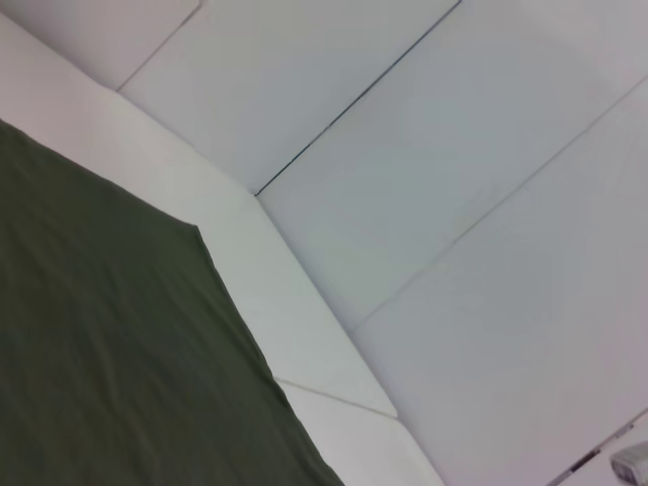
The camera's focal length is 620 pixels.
the white table seen at (304, 334) observed depth - 34.1 inches
camera depth of the spot at pixel (527, 350) - 36.3 inches
farther of the spot at pixel (421, 290) and the spot at pixel (227, 323) - the spot at pixel (421, 290)
the spot at pixel (453, 239) camera distance - 40.9 inches
viewer distance to the spot at pixel (254, 382) - 24.0 inches
depth of the spot at pixel (418, 373) - 39.3 inches
